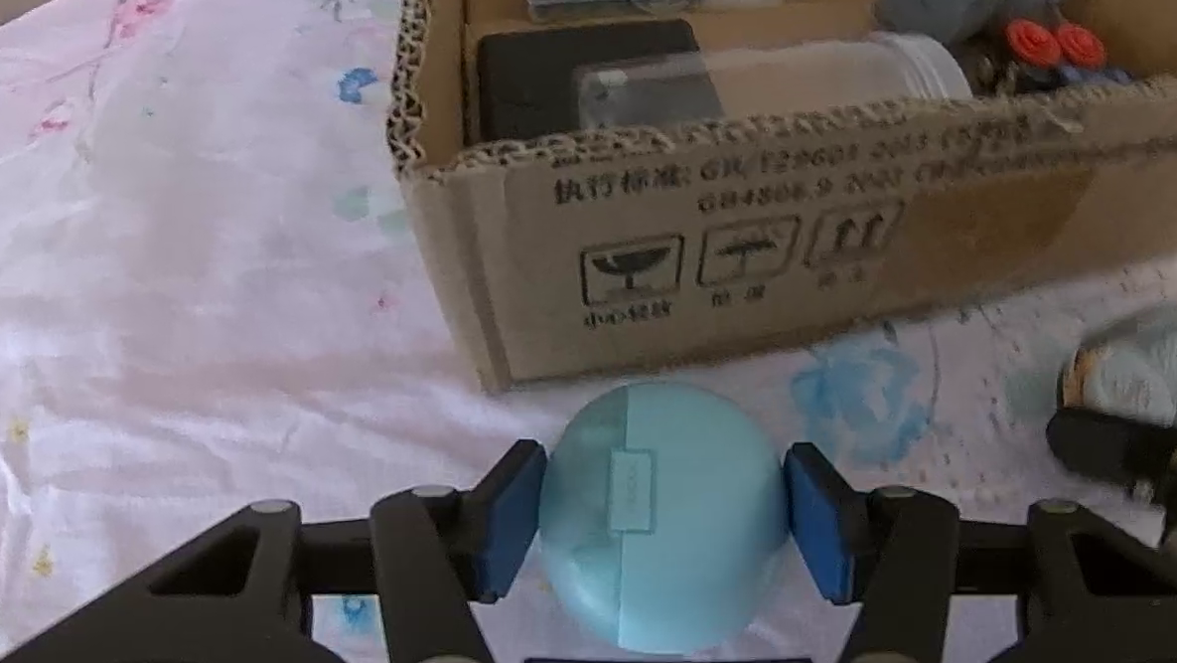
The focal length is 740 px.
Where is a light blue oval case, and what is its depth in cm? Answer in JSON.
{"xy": [662, 518], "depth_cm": 12.8}
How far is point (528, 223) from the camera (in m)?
0.12
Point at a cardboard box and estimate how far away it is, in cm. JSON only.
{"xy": [606, 248], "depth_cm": 13.7}
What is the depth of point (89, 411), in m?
0.15
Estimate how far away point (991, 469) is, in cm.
17.0
